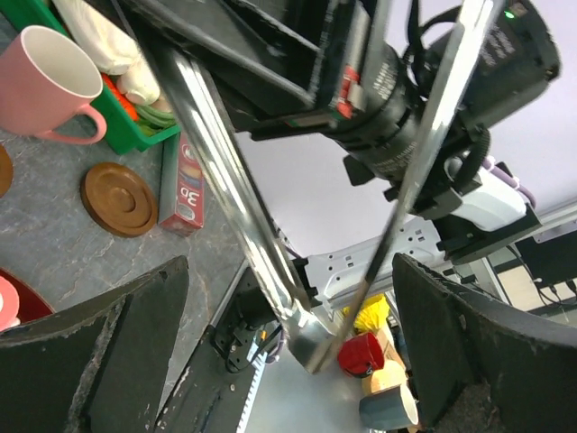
Operator: What's the horizontal offset of the pink mug near (x=41, y=90) from the tool tip in this view?
Robot: left: 0.248 m
Operator: By how much should the gripper move forward to bring its tips level with the pink mug near (x=41, y=90)?
Robot: about 0.240 m
